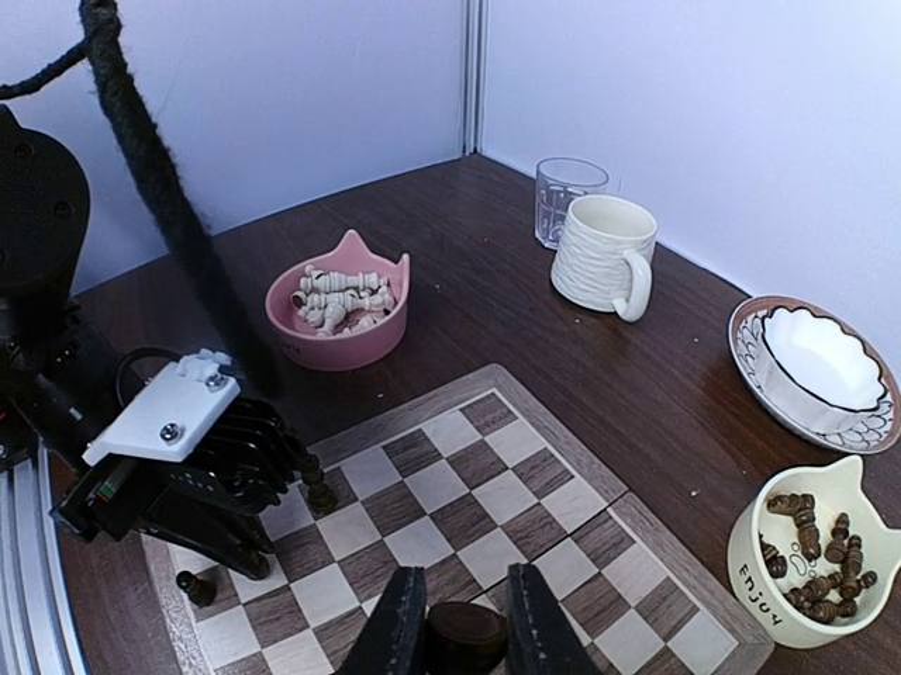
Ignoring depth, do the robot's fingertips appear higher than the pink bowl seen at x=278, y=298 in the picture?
No.
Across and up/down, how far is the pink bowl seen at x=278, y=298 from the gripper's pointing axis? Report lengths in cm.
To center the pink bowl seen at x=278, y=298 on the tool axis, the gripper moves 16.5 cm to the left and 4.9 cm down.
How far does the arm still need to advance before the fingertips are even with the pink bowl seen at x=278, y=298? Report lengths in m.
In the pointing direction, the distance still to close between the jaws and the pink bowl seen at x=278, y=298 is 0.326 m.
